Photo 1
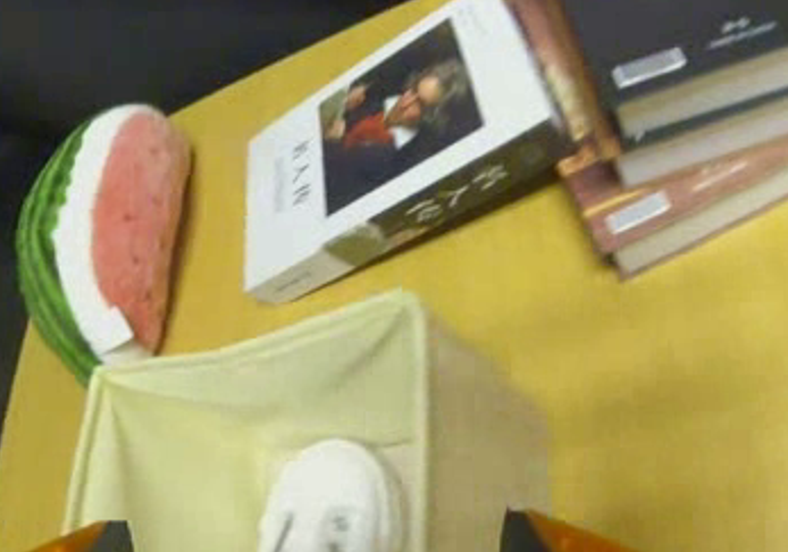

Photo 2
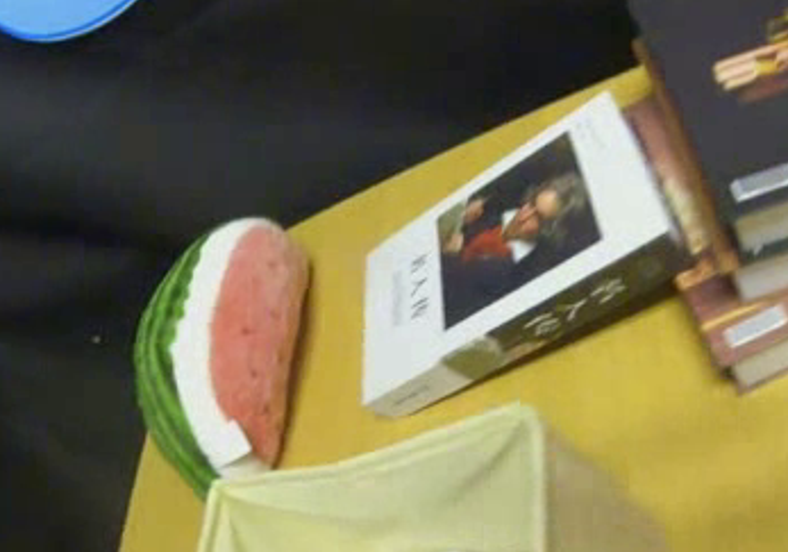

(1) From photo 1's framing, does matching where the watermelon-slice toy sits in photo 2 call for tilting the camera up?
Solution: yes
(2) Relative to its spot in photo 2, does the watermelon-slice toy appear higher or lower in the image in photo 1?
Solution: higher
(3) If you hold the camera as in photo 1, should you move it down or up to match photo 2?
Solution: up
